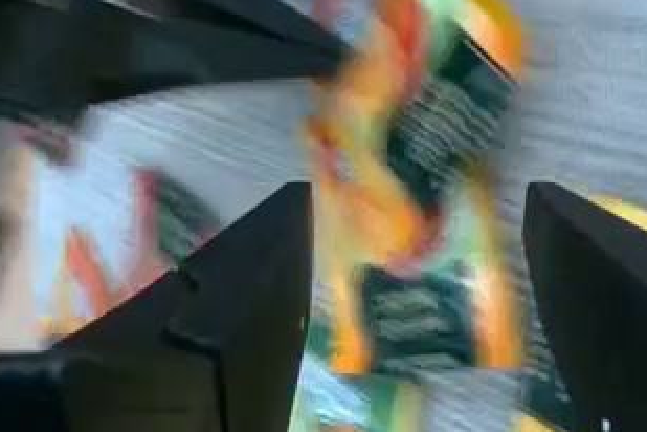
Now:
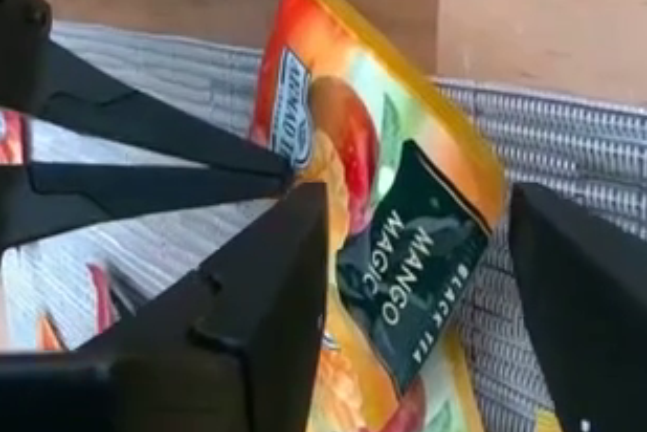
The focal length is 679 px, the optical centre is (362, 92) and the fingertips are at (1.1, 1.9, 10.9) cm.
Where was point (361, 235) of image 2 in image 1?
[401, 96]
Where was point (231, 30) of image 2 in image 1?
out of view
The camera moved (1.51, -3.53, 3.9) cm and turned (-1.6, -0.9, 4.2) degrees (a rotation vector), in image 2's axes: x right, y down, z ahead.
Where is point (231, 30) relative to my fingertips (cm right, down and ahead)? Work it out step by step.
In image 1: out of view, so can't triangulate
Depth by eye ≈ 17.7 cm
Right of the camera = (x - centre x) × depth / focal length = (231 - 362) × 17.7 / 679 = -3.4 cm
Down from the camera = (y - centre y) × depth / focal length = (30 - 92) × 17.7 / 679 = -1.6 cm
Offset = (right, down, depth) - fingertips = (-3.4, -1.6, 17.7) - (1.1, 1.9, 10.9) = (-4.5, -3.5, 6.8) cm
Between the fingers? no
